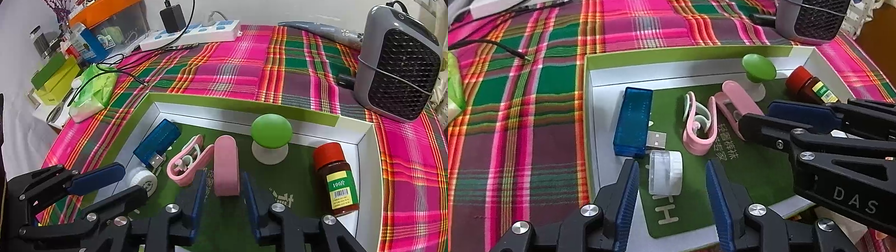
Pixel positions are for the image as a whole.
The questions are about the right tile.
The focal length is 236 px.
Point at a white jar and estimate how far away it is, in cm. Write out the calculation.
Position in the image: (666, 173)
Edges: (648, 174), (682, 175)
Size in the image = sqrt((682 - 648)^2 + (175 - 174)^2) = 34 px
True size ≈ 1.9 cm
Depth = focal length * true size / size in the image = 236 * 1.9 / 34 = 13.2 cm
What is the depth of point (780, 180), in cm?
15.8
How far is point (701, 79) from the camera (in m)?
0.215
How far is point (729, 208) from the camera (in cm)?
7.9
